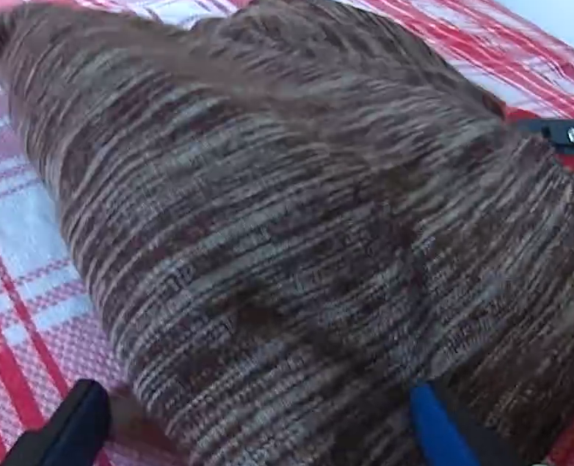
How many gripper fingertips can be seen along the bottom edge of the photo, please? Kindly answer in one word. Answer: Two
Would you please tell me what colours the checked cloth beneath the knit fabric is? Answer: The checked cloth is red, pink and white.
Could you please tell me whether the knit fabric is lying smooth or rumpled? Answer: Rumpled, with folds
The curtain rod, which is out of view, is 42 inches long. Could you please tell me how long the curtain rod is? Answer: 42 inches
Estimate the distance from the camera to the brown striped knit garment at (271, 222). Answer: 10 cm, roughly.
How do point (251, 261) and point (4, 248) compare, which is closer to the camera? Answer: Point (251, 261).
